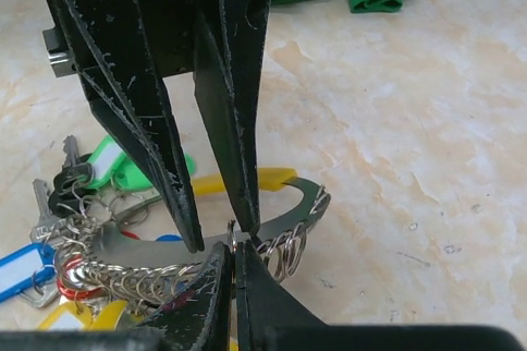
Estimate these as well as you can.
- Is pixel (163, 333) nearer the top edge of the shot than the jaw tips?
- No.
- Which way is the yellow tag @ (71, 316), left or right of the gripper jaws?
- In the photo, the yellow tag @ (71, 316) is found to the left of the gripper.
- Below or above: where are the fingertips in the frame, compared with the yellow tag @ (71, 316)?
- In the frame, the fingertips are above the yellow tag @ (71, 316).
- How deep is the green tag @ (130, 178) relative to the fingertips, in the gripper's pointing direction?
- The forward distance from the fingertips along the tool axis to the green tag @ (130, 178) is 95 mm.
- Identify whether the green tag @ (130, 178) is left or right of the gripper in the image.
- With the gripper as reference, the green tag @ (130, 178) sits to the left.
